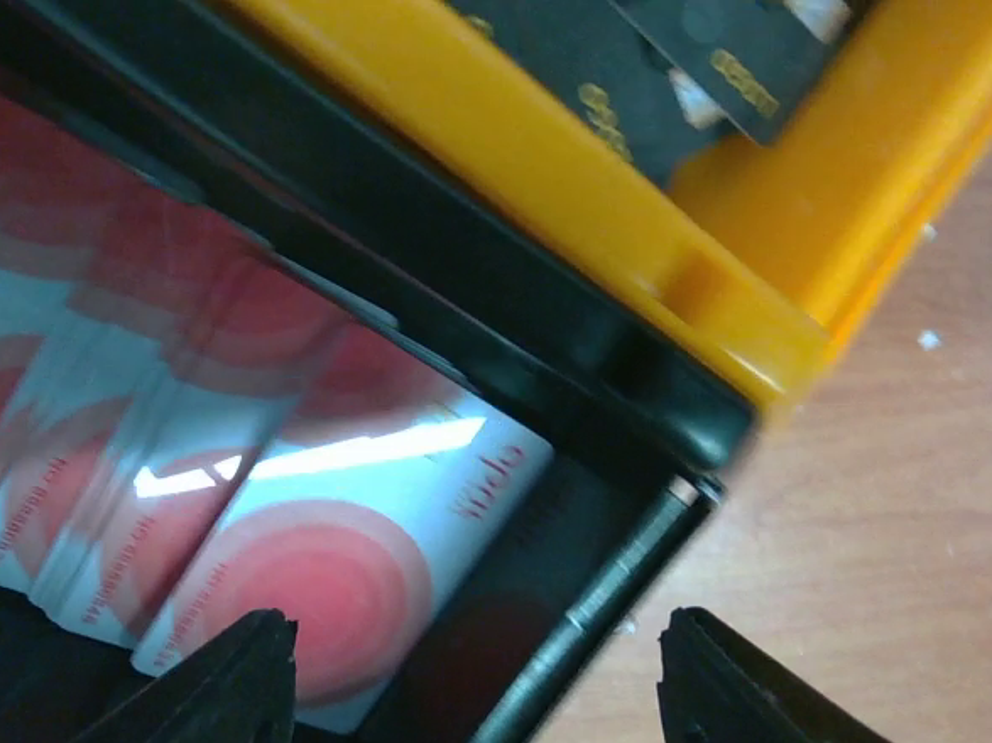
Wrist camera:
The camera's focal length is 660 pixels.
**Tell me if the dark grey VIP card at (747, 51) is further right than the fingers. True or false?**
True

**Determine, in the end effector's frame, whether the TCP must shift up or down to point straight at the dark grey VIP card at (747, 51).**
Up

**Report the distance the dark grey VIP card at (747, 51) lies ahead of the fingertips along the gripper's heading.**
About 0.069 m

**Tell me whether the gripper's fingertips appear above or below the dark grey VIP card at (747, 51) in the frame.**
Below

